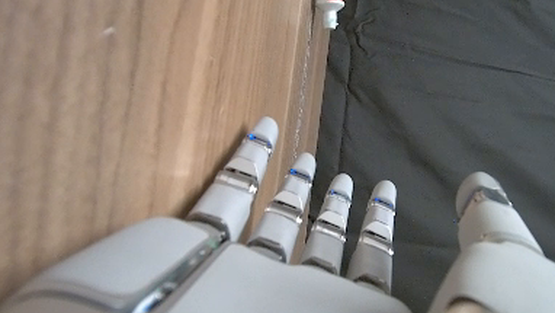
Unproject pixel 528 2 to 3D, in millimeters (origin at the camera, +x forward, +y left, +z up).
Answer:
(463, -391, 223)

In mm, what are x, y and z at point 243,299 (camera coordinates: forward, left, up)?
(64, 6, -26)

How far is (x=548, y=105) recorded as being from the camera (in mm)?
434

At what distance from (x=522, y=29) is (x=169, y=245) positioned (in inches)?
23.25

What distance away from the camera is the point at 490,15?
0.47 meters

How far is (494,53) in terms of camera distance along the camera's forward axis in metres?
0.46

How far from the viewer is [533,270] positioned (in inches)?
2.08

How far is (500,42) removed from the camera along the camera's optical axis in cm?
45.8

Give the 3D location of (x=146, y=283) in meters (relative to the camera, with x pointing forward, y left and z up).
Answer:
(0.065, 0.024, -0.022)

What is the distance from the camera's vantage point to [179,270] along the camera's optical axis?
70 mm

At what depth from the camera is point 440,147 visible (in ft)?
1.45

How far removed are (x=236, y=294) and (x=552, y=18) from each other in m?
0.63

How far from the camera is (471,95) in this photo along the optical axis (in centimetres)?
45.0

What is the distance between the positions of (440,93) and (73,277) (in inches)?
19.42

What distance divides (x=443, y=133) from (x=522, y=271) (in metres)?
0.45

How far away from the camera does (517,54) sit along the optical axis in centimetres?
45.2

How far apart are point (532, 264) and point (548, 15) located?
0.59 metres
